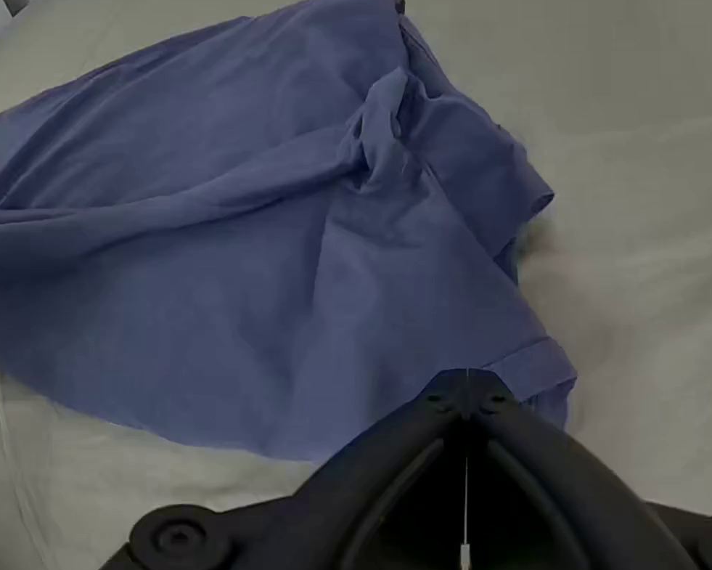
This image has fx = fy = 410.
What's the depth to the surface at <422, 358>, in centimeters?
about 15.3 cm
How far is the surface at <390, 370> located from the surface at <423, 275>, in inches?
about 1.5 in
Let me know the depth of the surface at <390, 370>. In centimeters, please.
about 15.6 cm
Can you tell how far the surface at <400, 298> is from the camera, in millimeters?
about 160 mm
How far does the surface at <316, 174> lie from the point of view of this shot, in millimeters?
about 184 mm
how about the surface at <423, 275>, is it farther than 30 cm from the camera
no
